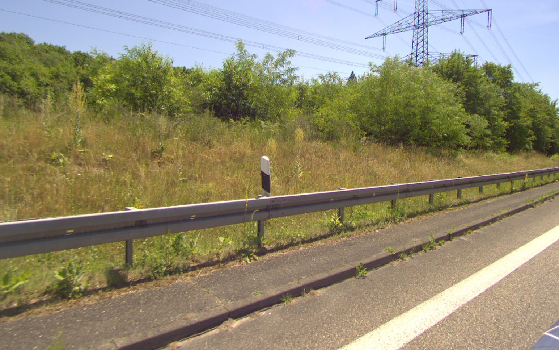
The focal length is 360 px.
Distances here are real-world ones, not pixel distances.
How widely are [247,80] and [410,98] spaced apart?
29.7 ft

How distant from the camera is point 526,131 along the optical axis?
4739 centimetres

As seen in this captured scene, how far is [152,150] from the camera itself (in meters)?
9.30

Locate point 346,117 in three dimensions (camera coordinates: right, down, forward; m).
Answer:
(3.53, -2.89, 18.89)

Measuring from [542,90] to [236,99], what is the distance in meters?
61.1

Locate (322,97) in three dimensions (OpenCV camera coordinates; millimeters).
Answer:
(2707, -4698, 22446)

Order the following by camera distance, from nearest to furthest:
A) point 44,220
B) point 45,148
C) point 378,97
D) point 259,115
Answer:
1. point 44,220
2. point 45,148
3. point 259,115
4. point 378,97

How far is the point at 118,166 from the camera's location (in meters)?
8.03

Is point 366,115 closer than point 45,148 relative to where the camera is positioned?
No

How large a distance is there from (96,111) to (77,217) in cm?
908

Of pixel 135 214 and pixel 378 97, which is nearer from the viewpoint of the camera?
pixel 135 214

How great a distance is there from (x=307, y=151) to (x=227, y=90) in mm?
6323

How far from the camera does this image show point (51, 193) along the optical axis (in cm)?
631

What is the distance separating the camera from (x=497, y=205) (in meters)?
9.96

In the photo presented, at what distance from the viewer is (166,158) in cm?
934

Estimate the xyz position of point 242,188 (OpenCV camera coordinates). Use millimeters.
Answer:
(-914, 313, 8957)

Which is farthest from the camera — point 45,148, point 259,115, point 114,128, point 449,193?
point 259,115

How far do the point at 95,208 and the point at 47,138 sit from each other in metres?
3.05

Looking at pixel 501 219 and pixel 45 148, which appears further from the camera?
pixel 501 219

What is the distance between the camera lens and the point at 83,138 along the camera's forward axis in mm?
8614

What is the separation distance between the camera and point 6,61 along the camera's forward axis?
41.5 metres

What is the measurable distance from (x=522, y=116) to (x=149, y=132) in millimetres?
50768

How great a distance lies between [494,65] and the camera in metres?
46.6
